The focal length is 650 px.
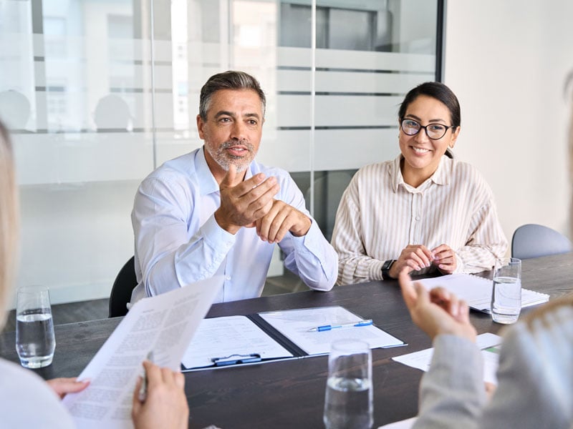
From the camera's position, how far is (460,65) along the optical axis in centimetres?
496

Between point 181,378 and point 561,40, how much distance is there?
17.3 feet

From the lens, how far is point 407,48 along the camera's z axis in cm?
470

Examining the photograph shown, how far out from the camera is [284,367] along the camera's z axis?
4.95ft

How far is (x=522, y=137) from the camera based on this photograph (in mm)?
5398

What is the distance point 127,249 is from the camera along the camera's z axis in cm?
390

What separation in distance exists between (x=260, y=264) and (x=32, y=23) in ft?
6.45

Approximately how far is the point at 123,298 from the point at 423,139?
1.37 meters

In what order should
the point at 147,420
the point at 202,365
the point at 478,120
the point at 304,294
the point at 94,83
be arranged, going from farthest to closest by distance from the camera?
the point at 478,120 > the point at 94,83 > the point at 304,294 > the point at 202,365 > the point at 147,420

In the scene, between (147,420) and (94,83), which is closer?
(147,420)

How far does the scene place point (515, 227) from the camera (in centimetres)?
544

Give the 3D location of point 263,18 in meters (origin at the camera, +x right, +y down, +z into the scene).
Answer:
(-0.14, -1.23, 4.04)

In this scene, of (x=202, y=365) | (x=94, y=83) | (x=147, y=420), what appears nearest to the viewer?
(x=147, y=420)

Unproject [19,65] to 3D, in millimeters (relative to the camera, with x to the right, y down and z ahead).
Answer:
(-1401, -784, 3395)

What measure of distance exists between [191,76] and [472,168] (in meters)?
1.82

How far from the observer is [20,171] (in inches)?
137

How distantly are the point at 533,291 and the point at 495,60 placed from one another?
11.0ft

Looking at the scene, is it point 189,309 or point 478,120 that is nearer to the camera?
point 189,309

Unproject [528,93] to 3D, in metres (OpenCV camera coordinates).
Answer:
(2.01, -1.01, 5.37)

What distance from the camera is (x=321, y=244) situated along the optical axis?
2.31m

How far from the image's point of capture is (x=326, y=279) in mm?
2246

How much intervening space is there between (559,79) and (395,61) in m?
1.77

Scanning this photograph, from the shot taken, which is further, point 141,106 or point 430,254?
point 141,106
